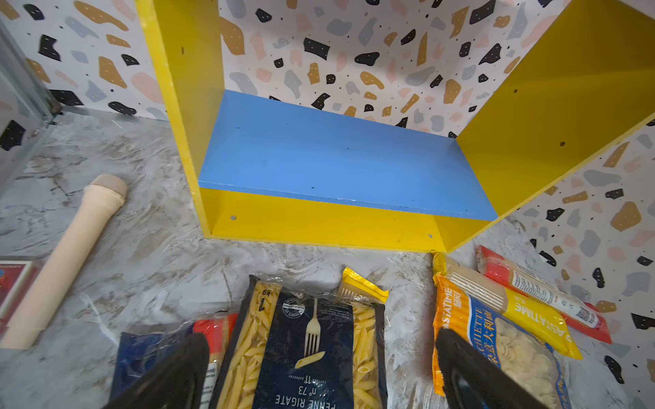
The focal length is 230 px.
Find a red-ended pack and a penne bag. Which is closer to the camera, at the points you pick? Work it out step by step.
Red-ended pack: pixel (583, 317), depth: about 48.2 cm
Penne bag: pixel (305, 348), depth: about 28.1 cm
Depths: 28.1 < 48.2
Closer: penne bag
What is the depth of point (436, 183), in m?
0.415
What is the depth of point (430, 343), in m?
0.406
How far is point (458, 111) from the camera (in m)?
0.610
